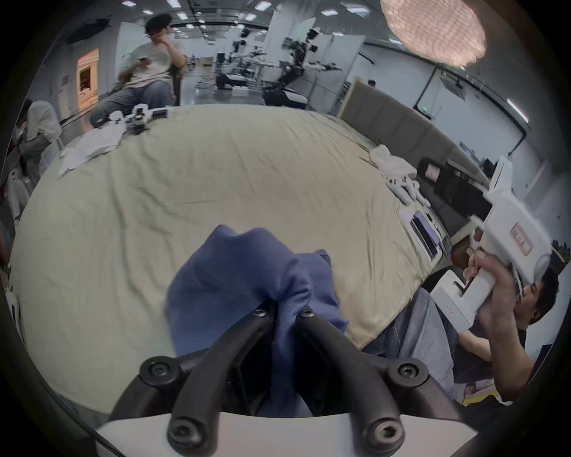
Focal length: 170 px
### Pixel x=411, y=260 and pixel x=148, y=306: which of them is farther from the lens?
pixel x=411, y=260

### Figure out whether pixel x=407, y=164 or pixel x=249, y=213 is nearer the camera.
pixel x=249, y=213

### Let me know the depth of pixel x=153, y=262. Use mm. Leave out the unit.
219

